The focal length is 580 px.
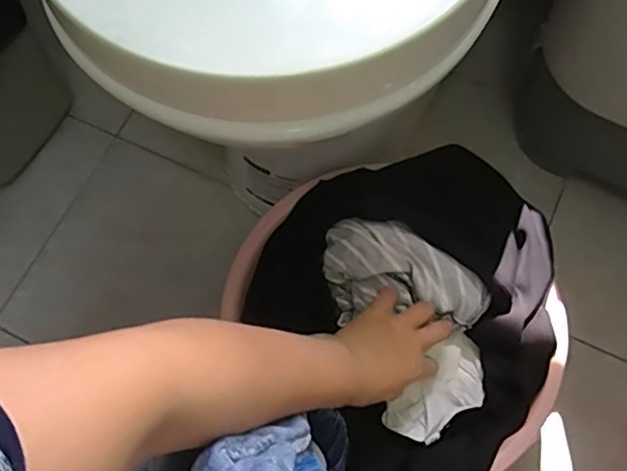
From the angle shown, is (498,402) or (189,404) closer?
(189,404)

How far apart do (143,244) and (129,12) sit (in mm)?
324

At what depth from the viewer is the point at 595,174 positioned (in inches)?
31.09

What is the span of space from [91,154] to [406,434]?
56.3 cm

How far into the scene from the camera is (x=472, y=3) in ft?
1.223

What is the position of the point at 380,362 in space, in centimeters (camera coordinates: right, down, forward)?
(5.7, 10.7, 48.9)

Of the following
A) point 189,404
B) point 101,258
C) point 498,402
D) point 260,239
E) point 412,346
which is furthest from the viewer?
point 101,258

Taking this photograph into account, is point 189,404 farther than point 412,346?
No

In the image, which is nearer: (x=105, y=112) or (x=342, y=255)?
(x=342, y=255)

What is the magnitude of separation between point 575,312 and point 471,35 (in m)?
0.452

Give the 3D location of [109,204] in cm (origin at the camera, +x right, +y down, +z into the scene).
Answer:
(-28.0, -4.2, 79.5)

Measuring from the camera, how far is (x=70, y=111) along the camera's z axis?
0.815 metres

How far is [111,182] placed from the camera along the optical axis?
31.52 inches

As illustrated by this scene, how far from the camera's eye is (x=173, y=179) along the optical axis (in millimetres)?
810

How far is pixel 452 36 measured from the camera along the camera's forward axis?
0.382 metres

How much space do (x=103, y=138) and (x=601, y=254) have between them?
2.299 feet

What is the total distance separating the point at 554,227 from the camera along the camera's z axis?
771 mm

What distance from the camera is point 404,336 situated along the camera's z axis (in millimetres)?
512

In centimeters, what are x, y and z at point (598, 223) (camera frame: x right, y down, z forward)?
(38.7, -1.6, 78.7)

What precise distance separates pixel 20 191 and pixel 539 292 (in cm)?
66.3

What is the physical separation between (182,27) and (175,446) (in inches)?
29.06

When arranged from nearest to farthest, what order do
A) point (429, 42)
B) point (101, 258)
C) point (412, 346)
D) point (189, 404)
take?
point (189, 404) → point (429, 42) → point (412, 346) → point (101, 258)

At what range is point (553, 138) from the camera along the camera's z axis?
0.790 m
